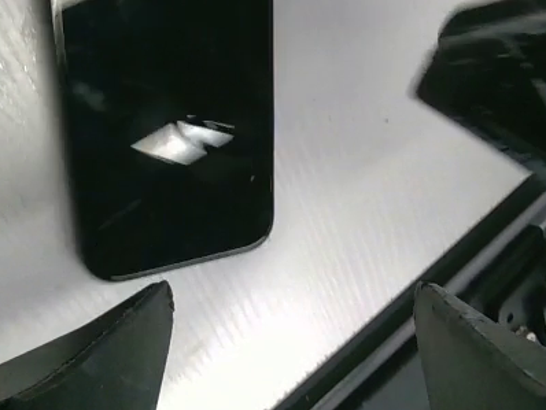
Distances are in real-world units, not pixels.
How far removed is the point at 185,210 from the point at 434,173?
13.2 centimetres

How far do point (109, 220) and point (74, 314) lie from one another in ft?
0.113

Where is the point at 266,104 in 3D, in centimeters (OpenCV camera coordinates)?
(-0.2, -3.5, 19.4)

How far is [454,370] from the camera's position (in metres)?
0.110

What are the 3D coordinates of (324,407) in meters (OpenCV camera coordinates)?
(0.025, 0.099, 0.256)

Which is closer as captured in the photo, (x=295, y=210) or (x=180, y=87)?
(x=180, y=87)

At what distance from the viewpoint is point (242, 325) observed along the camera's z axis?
0.704ft

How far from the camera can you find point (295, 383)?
0.238 m

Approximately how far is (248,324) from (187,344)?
27 mm

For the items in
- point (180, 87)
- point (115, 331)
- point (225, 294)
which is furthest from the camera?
point (225, 294)

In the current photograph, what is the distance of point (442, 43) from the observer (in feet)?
0.387

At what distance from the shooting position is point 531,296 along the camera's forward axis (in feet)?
1.046

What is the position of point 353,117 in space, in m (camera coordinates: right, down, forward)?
(0.033, -0.036, 0.224)

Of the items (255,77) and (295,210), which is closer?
(255,77)

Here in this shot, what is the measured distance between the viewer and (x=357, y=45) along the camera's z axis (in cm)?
21.7

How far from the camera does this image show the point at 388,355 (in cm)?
27.4

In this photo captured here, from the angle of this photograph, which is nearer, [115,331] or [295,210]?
[115,331]

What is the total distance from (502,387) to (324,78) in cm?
15.1

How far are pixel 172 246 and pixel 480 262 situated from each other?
0.626ft

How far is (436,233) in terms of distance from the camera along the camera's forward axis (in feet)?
0.886

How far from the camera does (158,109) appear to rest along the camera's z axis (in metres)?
0.172

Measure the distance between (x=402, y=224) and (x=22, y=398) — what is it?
0.675ft

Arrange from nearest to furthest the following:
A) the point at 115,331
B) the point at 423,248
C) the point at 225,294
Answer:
the point at 115,331 → the point at 225,294 → the point at 423,248
